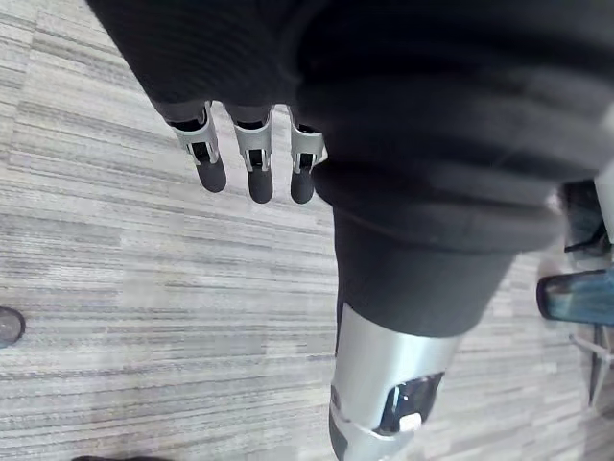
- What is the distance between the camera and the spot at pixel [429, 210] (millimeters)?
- about 57 mm
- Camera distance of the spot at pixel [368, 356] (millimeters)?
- about 86 mm
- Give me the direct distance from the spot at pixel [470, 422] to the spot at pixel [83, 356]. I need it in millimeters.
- about 1001 mm
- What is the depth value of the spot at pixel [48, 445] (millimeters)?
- about 423 mm
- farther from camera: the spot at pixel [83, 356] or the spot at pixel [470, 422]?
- the spot at pixel [470, 422]
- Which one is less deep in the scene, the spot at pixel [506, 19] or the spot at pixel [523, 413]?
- the spot at pixel [506, 19]
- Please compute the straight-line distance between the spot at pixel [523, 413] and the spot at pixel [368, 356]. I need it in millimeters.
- about 1314 mm
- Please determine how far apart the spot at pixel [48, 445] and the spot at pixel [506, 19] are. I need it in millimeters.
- about 663 mm
